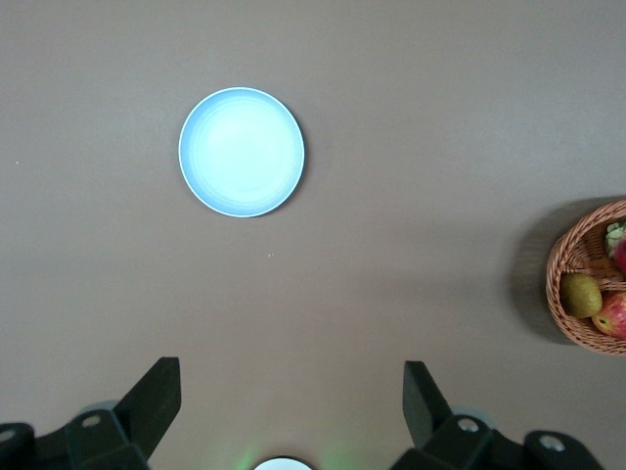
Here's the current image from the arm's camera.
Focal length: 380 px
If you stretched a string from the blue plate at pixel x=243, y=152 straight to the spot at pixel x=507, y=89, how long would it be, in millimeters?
roughly 423 millimeters
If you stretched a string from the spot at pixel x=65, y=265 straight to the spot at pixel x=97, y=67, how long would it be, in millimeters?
roughly 340 millimeters
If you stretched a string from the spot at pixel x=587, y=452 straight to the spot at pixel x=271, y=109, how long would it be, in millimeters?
roughly 573 millimeters
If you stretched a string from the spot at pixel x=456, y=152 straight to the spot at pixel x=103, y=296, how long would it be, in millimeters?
roughly 650 millimeters
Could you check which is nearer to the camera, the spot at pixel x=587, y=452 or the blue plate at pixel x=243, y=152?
the spot at pixel x=587, y=452
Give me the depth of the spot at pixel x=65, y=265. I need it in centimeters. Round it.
roughly 66 centimeters
